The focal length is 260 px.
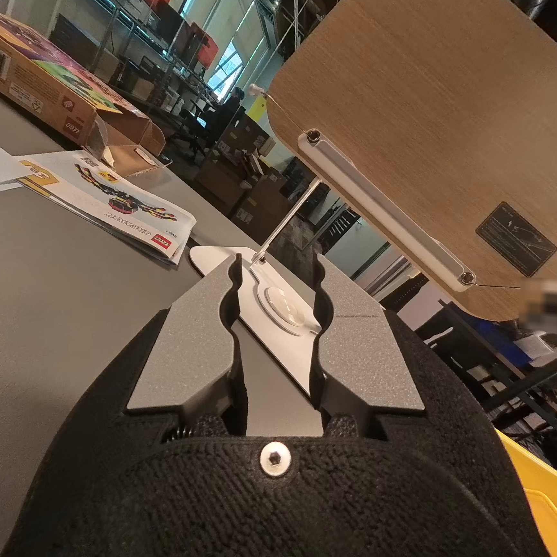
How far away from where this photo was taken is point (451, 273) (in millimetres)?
236

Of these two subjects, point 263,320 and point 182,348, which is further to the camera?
point 263,320

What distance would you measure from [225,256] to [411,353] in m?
0.273

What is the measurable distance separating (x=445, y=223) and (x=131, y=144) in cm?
41.5

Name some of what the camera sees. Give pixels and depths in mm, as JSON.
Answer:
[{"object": "desk", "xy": [52, 288], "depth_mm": 147}, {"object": "instruction booklet", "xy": [116, 201], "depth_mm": 245}]

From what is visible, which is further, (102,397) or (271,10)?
(271,10)

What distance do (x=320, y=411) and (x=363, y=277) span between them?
410.6cm

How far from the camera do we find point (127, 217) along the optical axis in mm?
233

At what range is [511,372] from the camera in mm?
1746

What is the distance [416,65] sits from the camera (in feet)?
0.819

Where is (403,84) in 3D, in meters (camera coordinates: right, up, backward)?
(0.120, 0.187, -0.250)

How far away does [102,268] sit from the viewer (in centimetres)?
18.3

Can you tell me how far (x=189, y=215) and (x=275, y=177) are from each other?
367.9 centimetres

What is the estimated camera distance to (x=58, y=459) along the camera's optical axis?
0.175 ft

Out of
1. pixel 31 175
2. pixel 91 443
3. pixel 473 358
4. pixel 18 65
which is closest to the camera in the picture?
pixel 91 443

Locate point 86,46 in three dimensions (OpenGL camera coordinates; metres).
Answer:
(-1.924, 2.327, -2.591)

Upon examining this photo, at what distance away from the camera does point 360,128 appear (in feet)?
0.830

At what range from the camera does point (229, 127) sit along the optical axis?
3.523 meters
